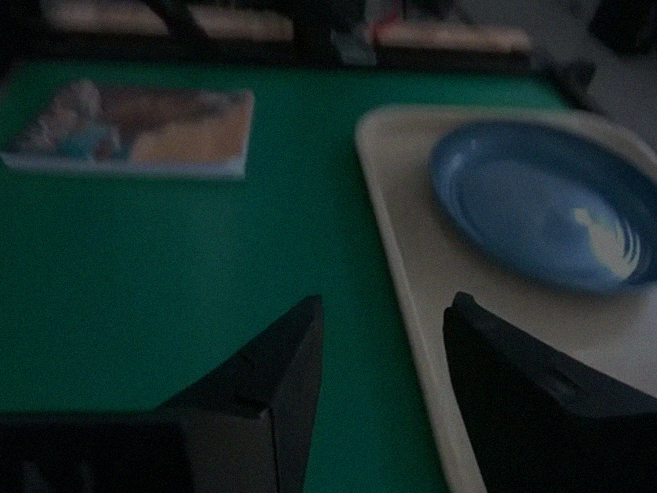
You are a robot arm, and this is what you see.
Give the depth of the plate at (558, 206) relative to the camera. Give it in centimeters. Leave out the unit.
45.7
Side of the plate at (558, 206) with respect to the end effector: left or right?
right
